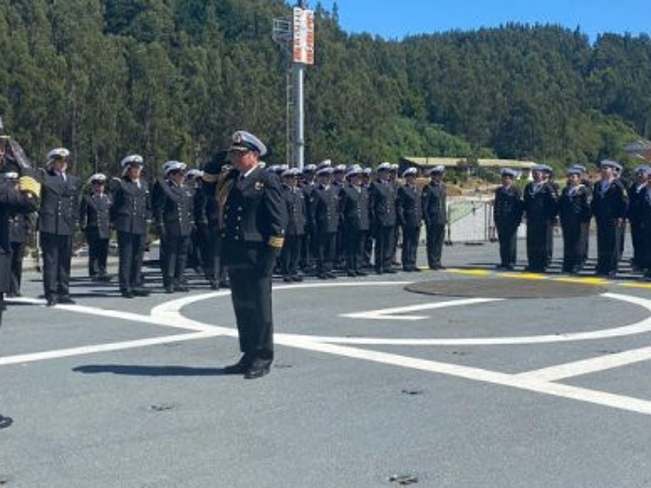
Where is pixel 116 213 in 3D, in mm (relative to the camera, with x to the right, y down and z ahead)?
(-3095, -449, 15374)

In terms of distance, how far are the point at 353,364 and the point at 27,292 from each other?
25.6ft

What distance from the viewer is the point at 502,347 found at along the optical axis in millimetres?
10316

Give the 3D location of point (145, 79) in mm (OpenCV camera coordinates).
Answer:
(-13448, -12273, 77263)

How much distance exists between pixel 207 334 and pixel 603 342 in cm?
421

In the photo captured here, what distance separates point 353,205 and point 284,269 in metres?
1.81

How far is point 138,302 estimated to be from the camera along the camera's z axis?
14285mm

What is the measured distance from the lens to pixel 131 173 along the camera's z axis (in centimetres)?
1562

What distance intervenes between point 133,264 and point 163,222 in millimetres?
1006

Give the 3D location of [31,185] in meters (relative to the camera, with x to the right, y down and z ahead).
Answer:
(-2.16, -0.43, 7.61)

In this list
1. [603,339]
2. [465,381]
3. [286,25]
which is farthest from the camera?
[286,25]

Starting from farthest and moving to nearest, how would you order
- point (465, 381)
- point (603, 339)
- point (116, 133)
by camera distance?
point (116, 133), point (603, 339), point (465, 381)

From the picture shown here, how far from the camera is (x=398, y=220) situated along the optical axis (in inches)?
780

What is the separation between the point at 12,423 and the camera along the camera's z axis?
721cm

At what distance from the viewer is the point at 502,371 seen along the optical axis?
908 centimetres

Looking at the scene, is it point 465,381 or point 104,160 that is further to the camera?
point 104,160

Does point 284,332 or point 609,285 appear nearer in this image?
point 284,332

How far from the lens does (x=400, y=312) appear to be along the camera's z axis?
13.0 meters

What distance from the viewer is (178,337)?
11.0 m

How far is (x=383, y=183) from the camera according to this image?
19525 millimetres

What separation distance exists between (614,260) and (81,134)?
191 ft

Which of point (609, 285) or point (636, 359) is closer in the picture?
point (636, 359)

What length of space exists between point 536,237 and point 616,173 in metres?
1.96
